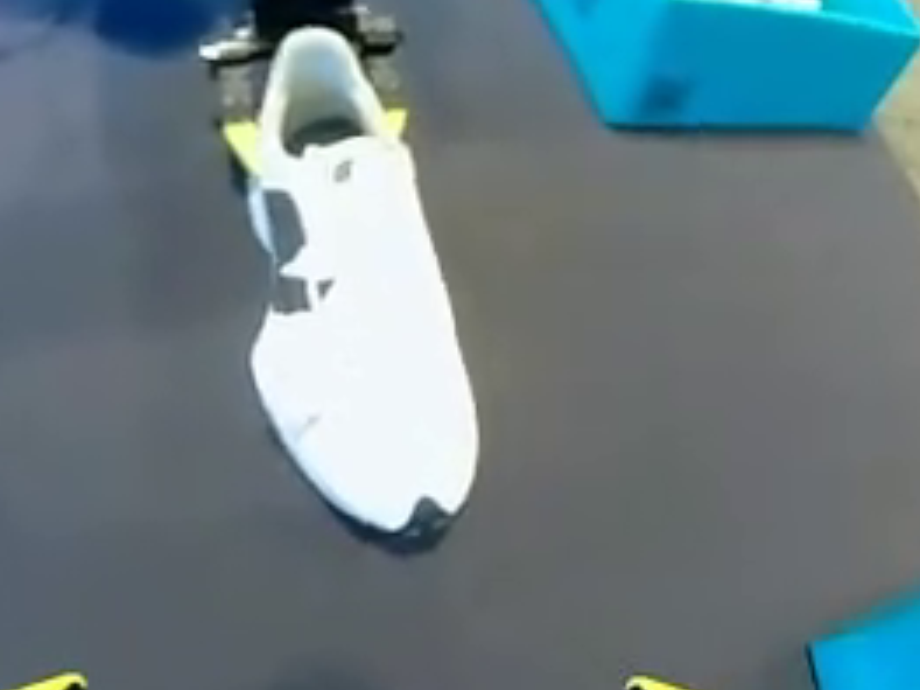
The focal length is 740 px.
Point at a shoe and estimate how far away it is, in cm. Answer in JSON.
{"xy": [355, 359], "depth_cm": 36.5}
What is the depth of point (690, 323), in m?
0.465
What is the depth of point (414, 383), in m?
0.362
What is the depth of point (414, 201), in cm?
39.3
